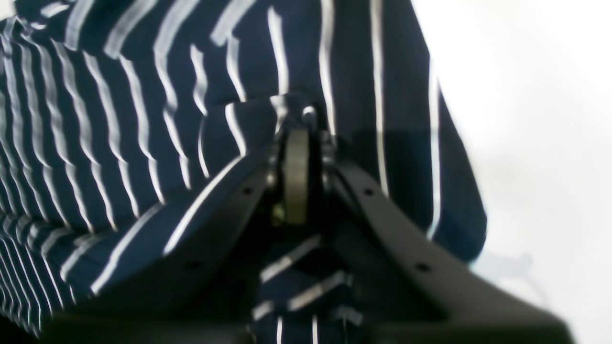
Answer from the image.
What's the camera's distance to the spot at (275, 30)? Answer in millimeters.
140
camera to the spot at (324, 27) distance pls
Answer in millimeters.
130
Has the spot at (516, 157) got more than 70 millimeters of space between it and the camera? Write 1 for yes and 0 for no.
1
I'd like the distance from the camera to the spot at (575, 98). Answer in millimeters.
118
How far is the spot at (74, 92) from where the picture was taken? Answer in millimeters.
189
